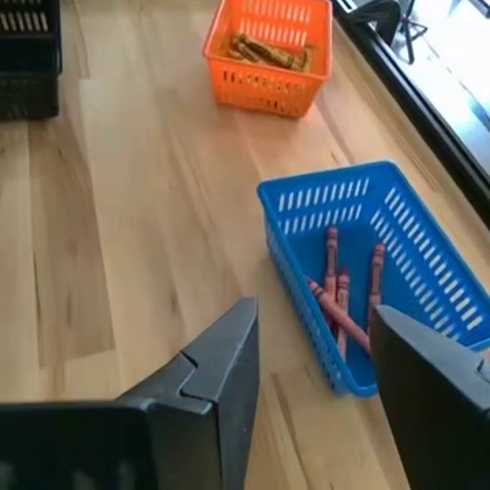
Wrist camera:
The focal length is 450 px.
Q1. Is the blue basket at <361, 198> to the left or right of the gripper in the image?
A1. right

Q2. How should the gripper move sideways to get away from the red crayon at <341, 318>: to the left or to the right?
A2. left

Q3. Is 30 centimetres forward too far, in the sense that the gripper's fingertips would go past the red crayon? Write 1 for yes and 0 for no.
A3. 1

